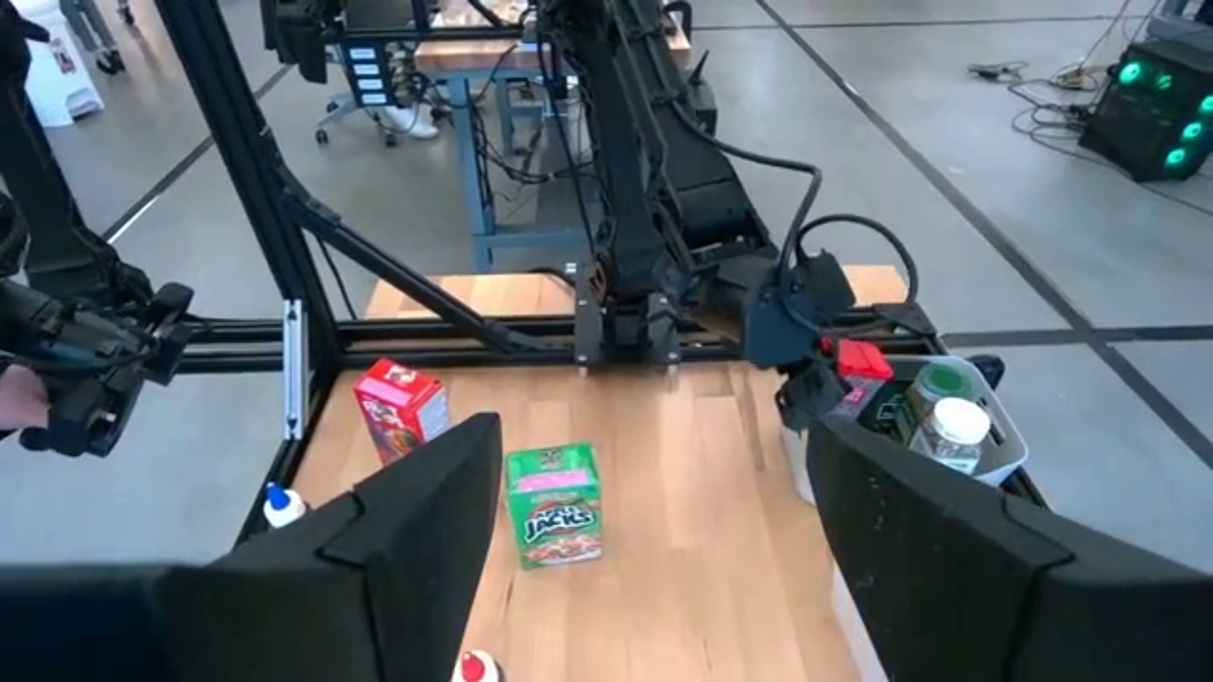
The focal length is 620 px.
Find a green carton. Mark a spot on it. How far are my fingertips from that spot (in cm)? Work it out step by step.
Where the fingertips would meet: at (663, 442), depth ~ 10.9 cm
Green carton: at (554, 495), depth ~ 48.1 cm
Forward = object depth - fingertip depth = 48.1 - 10.9 = 37.2 cm
Right of the fingertips ~ -4.9 cm
Down from the fingertips ~ 10.5 cm
Total distance = sqrt(forward**2 + right**2 + down**2) = sqrt(37.2**2 + (-4.9)**2 + 10.5**2) = 39.0 cm
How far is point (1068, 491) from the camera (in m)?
1.571
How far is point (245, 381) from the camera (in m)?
1.931
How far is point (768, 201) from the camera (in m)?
2.669
